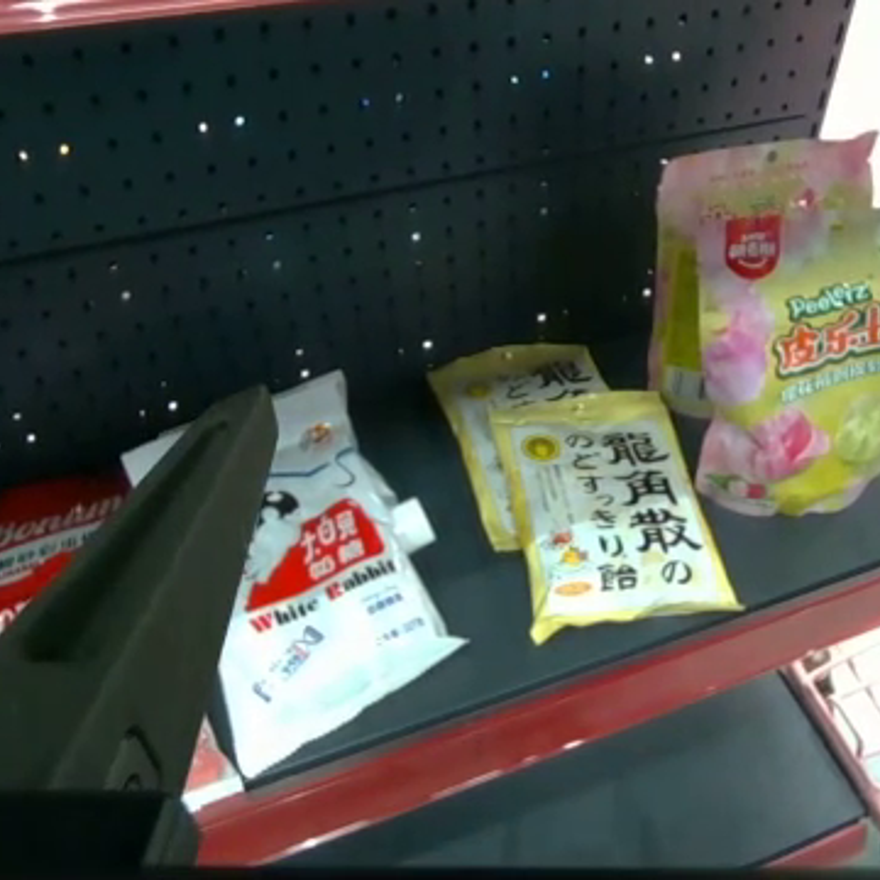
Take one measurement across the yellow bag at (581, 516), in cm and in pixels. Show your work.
Actual size ≈ 12.2 cm
Opposite edges: (519, 528), (694, 496)
Size in pixels = √((694 - 519)² + (528 - 496)²) = 178 px
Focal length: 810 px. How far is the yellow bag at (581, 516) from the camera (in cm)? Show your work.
Distance from the camera = focal length × actual size / size in pixels = 810 × 12.2 / 178 = 55.5 cm
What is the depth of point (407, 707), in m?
0.456
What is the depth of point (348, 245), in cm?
56.2
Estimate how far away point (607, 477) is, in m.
0.549
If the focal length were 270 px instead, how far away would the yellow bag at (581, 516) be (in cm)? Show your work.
Distance from the camera = focal length × actual size / size in pixels = 270 × 12.2 / 178 = 18.5 cm
